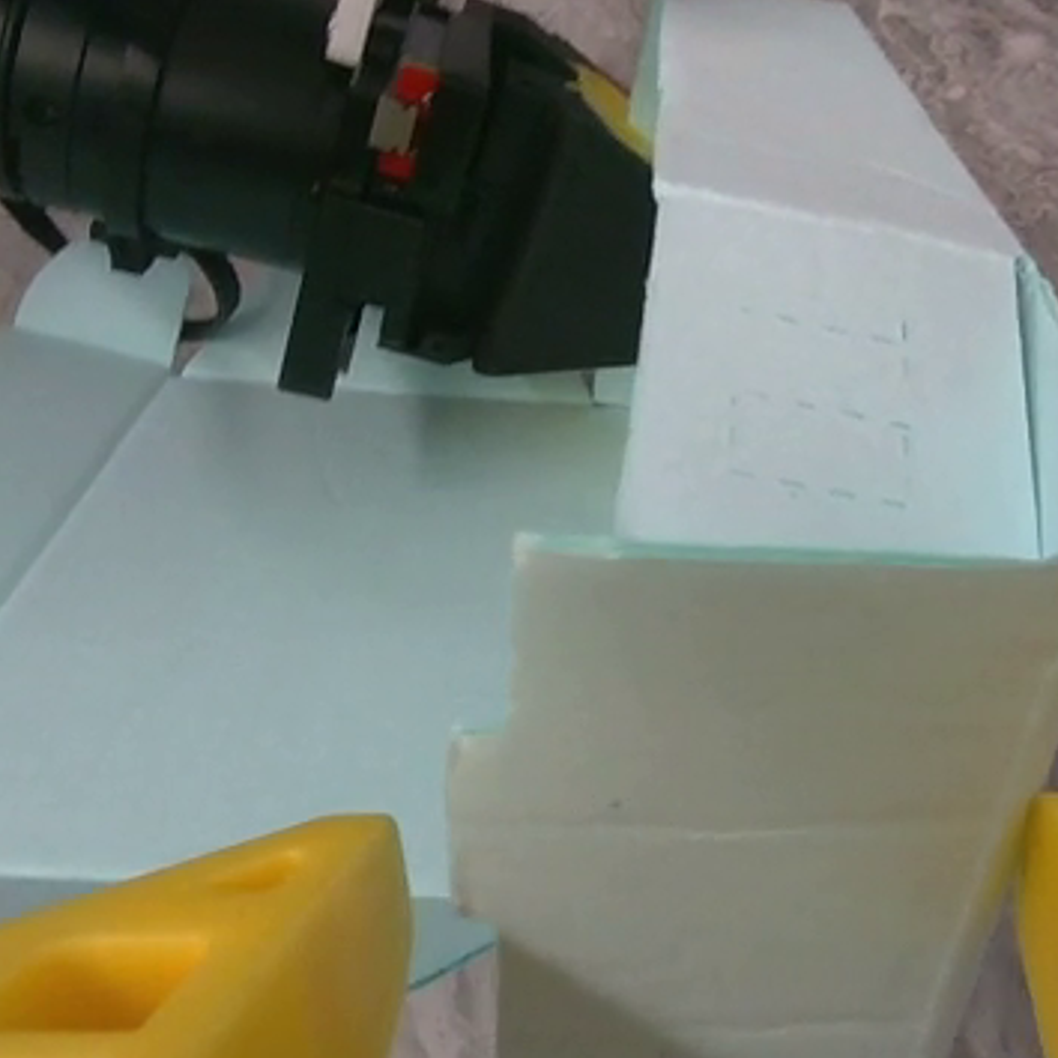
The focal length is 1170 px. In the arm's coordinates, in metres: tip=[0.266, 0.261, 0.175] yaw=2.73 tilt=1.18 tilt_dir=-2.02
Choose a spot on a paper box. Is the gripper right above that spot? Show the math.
Paper box: at (694, 647)
Going straight down, the gripper lands at: (707, 858)
Error right in the image ≈ -0.003 m
Error up in the image ≈ 0.003 m
Image right, in the arm's axes = (cos(yaw), sin(yaw)) = (cos(2.73), sin(2.73)) = (-0.916, 0.400)
Image up, in the arm's axes = (-sin(yaw), cos(yaw)) = (-0.400, -0.916)
Move = error right × image right + error up × image up = -0.003 × (-0.916, 0.400) + 0.003 × (-0.400, -0.916) = (0.002, -0.004) m
Target = tip + move = (0.266, 0.261) + (0.002, -0.004) = (0.268, 0.257) m
Length of the move = √(0.002² + (-0.004)²) = 0.004 m
Lined up (within 0.02 m)? 0.004 < 0.02, so yes
